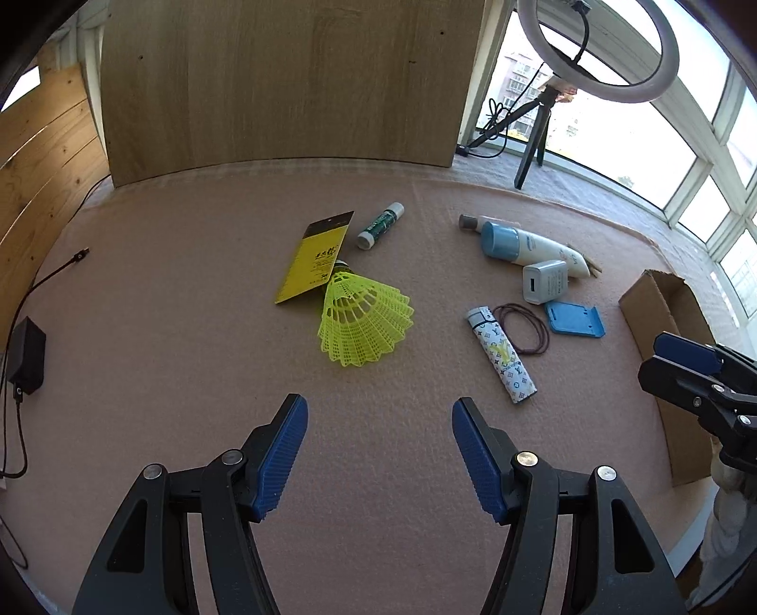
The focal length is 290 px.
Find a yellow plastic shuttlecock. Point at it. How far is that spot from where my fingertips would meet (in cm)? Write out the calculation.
Where the fingertips would meet: pixel (379, 398), depth ~ 13.1 cm
Yellow plastic shuttlecock: pixel (366, 314), depth ~ 19.6 cm
Forward = object depth - fingertip depth = 19.6 - 13.1 = 6.5 cm
Right of the fingertips ~ -0.9 cm
Down from the fingertips ~ -4.0 cm
Distance = sqrt(forward**2 + right**2 + down**2) = sqrt(6.5**2 + (-0.9)**2 + (-4.0)**2) = 7.7 cm
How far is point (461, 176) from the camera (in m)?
0.38
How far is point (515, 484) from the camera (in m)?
0.07
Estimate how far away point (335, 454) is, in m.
0.16
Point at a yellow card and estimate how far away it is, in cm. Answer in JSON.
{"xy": [311, 267], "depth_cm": 21.8}
